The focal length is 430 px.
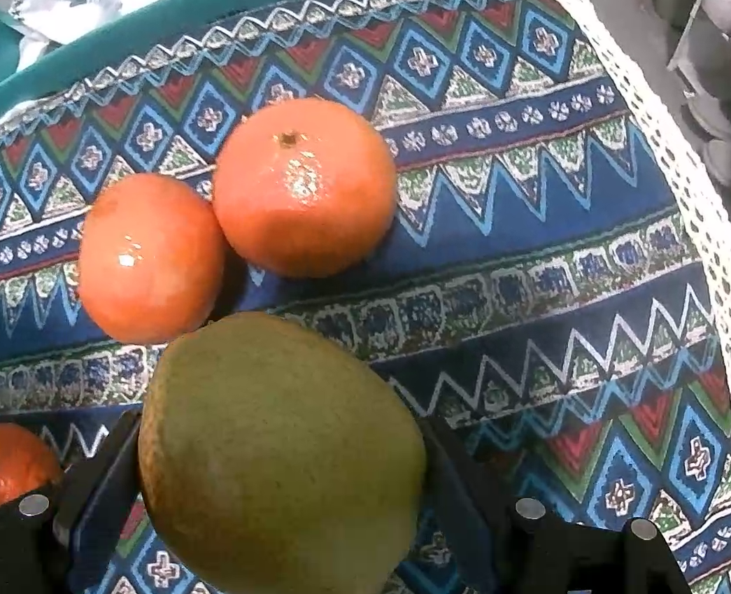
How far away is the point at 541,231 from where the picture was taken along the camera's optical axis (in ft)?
0.544

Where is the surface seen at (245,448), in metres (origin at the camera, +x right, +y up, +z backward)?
(-0.023, -0.030, -0.079)

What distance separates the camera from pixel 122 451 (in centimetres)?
8.2

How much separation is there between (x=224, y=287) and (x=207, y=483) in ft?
0.357

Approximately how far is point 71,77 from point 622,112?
0.421m

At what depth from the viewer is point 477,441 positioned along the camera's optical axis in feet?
0.476

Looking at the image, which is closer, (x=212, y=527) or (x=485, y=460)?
(x=212, y=527)

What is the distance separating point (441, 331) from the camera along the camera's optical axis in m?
0.160

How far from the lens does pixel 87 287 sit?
128 mm

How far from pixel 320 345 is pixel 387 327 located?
0.233 feet

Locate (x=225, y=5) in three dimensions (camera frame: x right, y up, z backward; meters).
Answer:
(-0.106, 0.252, -0.295)

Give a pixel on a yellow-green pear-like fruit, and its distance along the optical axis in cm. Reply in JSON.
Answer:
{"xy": [279, 460], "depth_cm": 7.8}

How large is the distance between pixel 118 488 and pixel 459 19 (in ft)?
0.797

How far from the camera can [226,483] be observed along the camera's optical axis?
77mm

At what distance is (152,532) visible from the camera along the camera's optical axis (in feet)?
0.458

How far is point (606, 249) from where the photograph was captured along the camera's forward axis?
155mm

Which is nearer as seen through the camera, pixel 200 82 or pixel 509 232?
pixel 509 232
